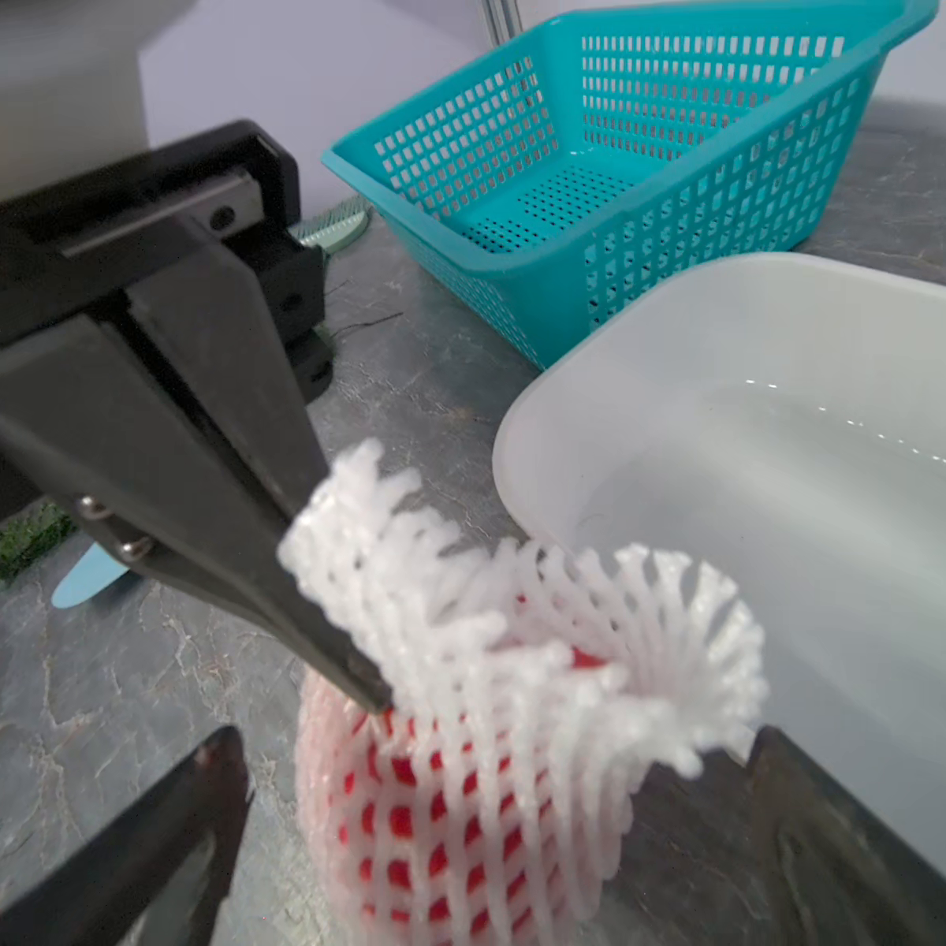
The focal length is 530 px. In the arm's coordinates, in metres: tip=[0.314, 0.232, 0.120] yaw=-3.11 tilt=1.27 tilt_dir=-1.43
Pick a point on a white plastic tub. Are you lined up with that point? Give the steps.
White plastic tub: pixel (918, 533)
Where the gripper would land if lowered straight down: (603, 877)
Gap right in the picture ≈ 0.130 m
Gap up in the picture ≈ 0.091 m
Picture right, in the arm's axes = (cos(yaw), sin(yaw)) = (cos(-3.11), sin(-3.11)) = (-1.000, -0.032)
Picture up, in the arm's axes = (-sin(yaw), cos(yaw)) = (0.032, -1.000)
Move = gap right × picture right + gap up × picture up = 0.130 × (-1.000, -0.032) + 0.091 × (0.032, -1.000) = (-0.127, -0.095) m
Target = tip + move = (0.314, 0.232) + (-0.127, -0.095) = (0.187, 0.137) m
Length of the move = √((-0.127)² + (-0.095)²) = 0.159 m
Lined up (within 0.02 m)? 0.159 ≥ 0.02, so no
